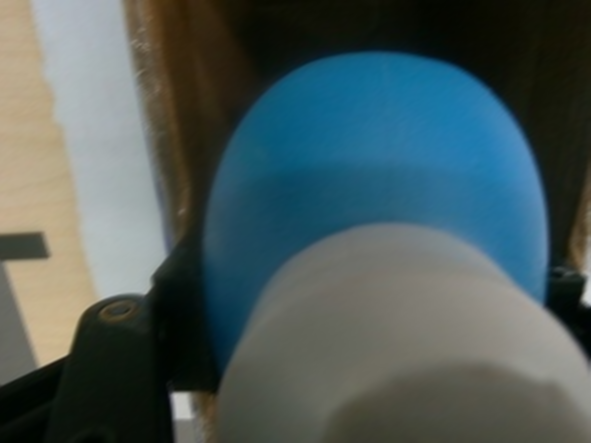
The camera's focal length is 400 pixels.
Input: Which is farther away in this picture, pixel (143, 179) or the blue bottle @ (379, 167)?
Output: pixel (143, 179)
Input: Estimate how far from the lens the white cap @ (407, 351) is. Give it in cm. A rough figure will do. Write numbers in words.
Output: five centimetres
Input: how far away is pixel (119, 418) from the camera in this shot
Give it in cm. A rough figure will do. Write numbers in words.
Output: six centimetres
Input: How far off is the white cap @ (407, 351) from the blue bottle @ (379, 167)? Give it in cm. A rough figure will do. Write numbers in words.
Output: four centimetres
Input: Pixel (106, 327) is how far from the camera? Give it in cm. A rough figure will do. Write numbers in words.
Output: eight centimetres
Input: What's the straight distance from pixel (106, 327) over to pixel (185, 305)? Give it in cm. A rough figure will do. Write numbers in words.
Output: two centimetres
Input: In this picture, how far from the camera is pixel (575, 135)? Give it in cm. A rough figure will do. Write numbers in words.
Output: nine centimetres
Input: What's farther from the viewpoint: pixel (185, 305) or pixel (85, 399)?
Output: pixel (185, 305)
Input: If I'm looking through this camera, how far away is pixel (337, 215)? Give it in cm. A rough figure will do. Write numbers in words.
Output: eight centimetres
